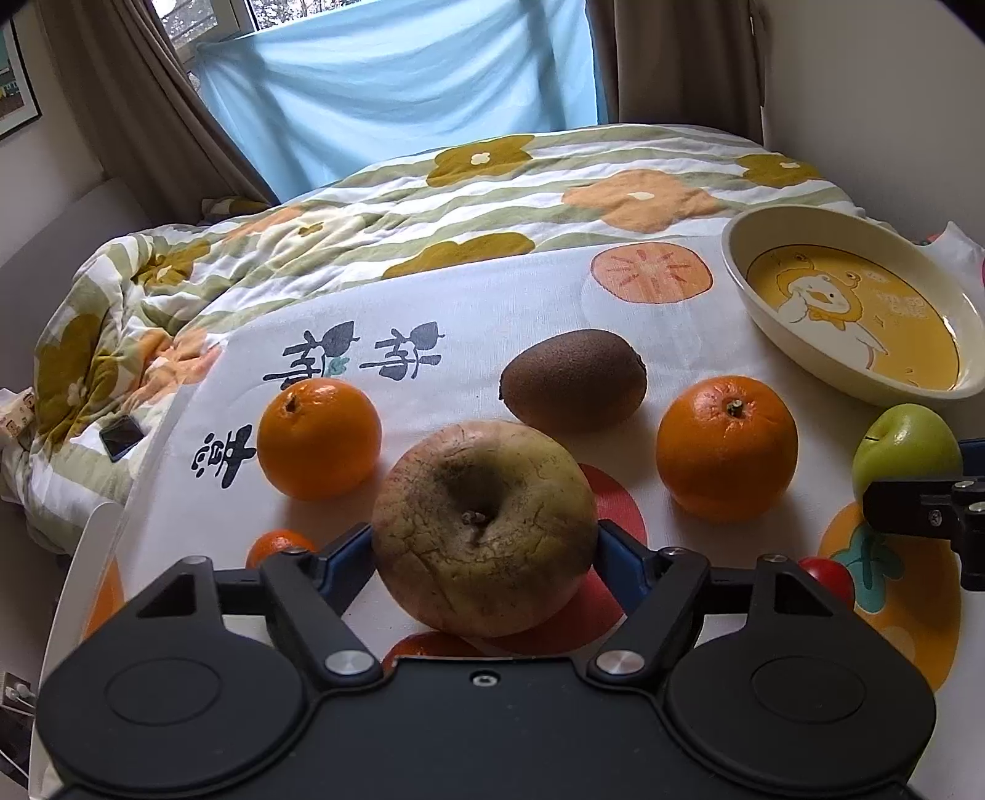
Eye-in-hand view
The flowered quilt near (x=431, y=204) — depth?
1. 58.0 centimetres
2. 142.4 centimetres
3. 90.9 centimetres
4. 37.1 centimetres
3

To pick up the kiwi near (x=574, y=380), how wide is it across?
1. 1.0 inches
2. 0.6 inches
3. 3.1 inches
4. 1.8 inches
4

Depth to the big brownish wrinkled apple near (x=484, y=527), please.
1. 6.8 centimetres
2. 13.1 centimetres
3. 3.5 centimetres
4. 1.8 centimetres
2

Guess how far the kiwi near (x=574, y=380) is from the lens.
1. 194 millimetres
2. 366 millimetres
1

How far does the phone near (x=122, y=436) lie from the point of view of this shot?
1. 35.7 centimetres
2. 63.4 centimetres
2

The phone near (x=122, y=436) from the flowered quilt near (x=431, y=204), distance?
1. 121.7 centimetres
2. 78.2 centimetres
2

